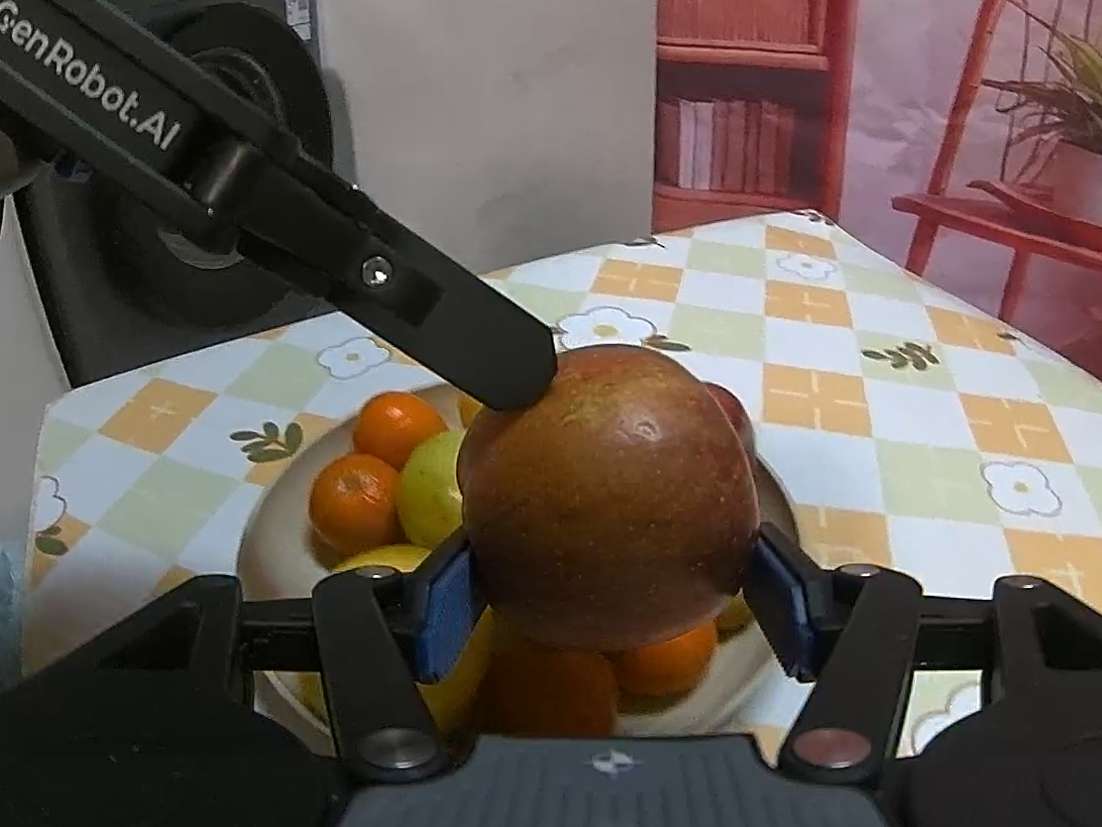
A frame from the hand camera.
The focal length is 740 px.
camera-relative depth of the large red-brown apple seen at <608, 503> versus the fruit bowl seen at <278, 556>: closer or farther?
Closer.
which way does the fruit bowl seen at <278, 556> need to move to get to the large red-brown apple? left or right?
Right.
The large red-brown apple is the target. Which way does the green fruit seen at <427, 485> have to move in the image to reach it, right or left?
Right.
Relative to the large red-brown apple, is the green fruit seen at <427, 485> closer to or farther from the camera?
Farther.
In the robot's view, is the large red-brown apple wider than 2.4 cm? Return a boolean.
True
